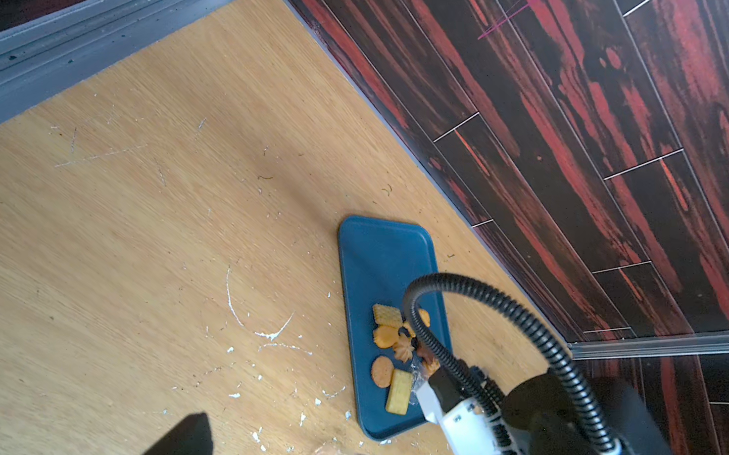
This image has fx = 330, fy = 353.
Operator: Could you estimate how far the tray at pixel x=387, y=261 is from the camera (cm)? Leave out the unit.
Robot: 56.7
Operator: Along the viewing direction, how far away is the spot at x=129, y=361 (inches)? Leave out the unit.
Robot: 12.2
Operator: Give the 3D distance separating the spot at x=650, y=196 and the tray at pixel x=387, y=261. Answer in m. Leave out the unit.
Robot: 0.491
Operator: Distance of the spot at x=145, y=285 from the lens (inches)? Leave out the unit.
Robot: 13.3
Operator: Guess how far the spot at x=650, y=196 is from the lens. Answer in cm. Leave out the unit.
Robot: 60.7
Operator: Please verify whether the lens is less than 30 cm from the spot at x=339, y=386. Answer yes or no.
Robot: no
